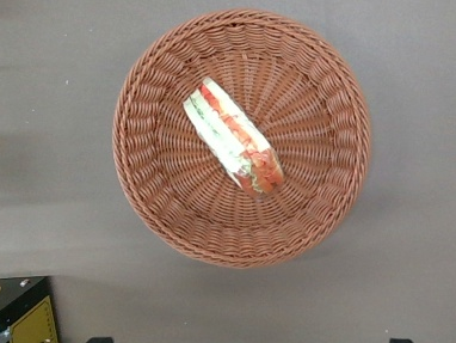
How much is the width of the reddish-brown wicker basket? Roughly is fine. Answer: Approx. 11 inches
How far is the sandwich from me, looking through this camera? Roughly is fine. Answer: Approx. 18 inches
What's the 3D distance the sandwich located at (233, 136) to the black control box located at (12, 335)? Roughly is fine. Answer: Approx. 13 inches
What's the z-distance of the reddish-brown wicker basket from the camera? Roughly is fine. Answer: Approx. 23 inches
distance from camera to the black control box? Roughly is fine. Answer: Approx. 20 inches
